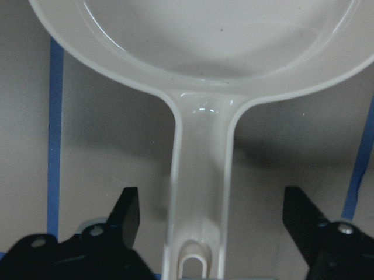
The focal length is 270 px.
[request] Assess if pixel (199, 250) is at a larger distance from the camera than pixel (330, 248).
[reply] Yes.
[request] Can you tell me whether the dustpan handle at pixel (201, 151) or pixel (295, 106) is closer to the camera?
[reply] The dustpan handle at pixel (201, 151).
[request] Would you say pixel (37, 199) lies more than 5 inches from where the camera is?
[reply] Yes.
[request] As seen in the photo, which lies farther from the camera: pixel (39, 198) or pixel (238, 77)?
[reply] Pixel (39, 198).
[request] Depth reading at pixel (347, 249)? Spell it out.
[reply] Four inches.
